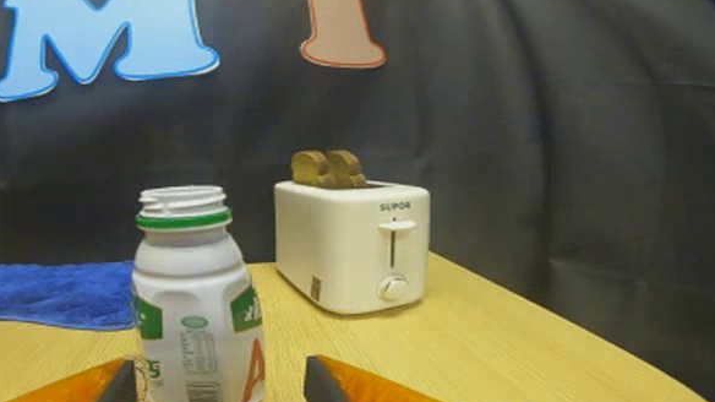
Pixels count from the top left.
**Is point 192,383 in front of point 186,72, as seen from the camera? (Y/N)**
Y

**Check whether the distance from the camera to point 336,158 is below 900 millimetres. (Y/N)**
Y

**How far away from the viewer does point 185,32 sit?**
441 millimetres, roughly.

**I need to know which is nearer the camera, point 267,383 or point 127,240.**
It looks like point 267,383 is nearer.

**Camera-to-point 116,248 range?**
450 millimetres.

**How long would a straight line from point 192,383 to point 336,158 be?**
roughly 329 millimetres

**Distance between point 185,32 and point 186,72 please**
I get 75 millimetres.

